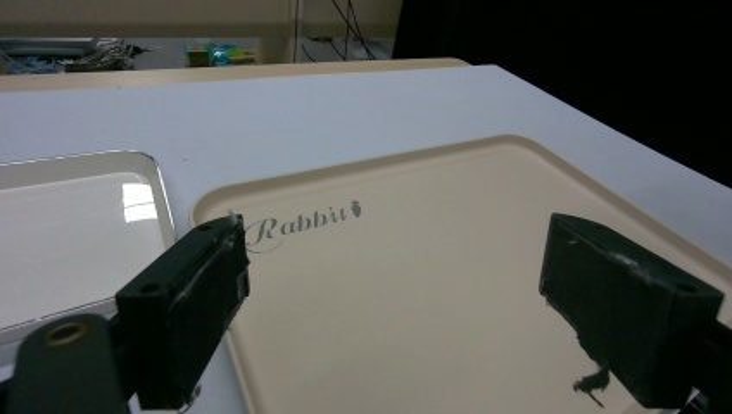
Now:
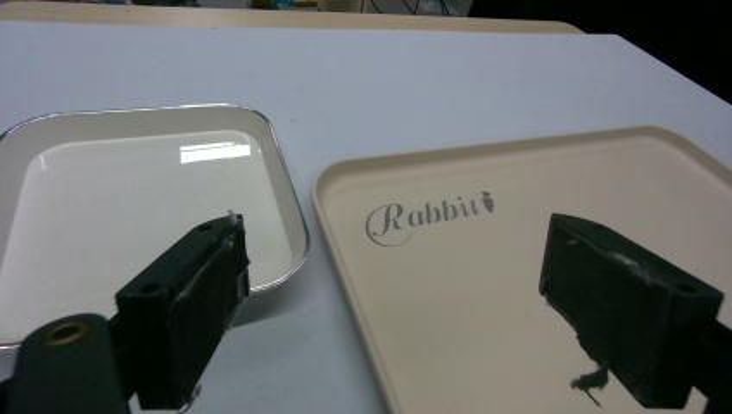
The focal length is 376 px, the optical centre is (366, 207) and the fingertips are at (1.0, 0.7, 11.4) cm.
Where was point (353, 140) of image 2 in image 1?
[237, 170]
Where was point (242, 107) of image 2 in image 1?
[130, 151]
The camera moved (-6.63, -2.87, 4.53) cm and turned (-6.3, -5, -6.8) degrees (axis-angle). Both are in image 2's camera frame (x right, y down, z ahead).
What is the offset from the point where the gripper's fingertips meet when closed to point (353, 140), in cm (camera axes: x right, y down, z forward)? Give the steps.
Match in image 1: (237, 170)
Lens distortion: small
With the camera's turn undone = (237, 170) rotated by (6.3, 5, 6.8) degrees = (278, 116)
Shift in x = 278 - 353 = -75 px
Pixels from centre = 278 - 366 = -88 px
Depth = (focal length * move right - pixels from centre * move ahead) / shift = (376 * (-6.63) - (-88) * 4.53) / (-75) = (-2492.88 - (-398.64)) / (-75) = -2094.24 / (-75) = 27.9 cm
Right of the camera = (x - centre x) * depth / focal length = (353 - 366) * 27.9 / 376 = -1.0 cm
Down from the camera = (y - centre y) * depth / focal length = (140 - 207) * 27.9 / 376 = -5.0 cm
Offset = (right, down, depth) - fingertips = (-1.0, -5.0, 27.9) - (1.0, 0.7, 11.4) = (-2.0, -5.7, 16.5) cm
Would the fingertips close on that exact spot? no
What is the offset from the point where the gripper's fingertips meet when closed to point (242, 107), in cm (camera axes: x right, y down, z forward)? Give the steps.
Match in image 1: (130, 151)
Lens distortion: small
With the camera's turn undone = (130, 151) rotated by (6.3, 5, 6.8) degrees = (178, 86)
Shift in x = 178 - 242 = -64 px
Pixels from centre = 178 - 366 = -188 px
Depth = (focal length * move right - pixels from centre * move ahead) / shift = (376 * (-6.63) - (-188) * 4.53) / (-64) = (-2492.88 - (-851.64)) / (-64) = -1641.24 / (-64) = 25.6 cm
Right of the camera = (x - centre x) * depth / focal length = (242 - 366) * 25.6 / 376 = -8.4 cm
Down from the camera = (y - centre y) * depth / focal length = (107 - 207) * 25.6 / 376 = -6.8 cm
Offset = (right, down, depth) - fingertips = (-8.4, -6.8, 25.6) - (1.0, 0.7, 11.4) = (-9.4, -7.5, 14.2) cm
Would the fingertips close on that exact spot? no
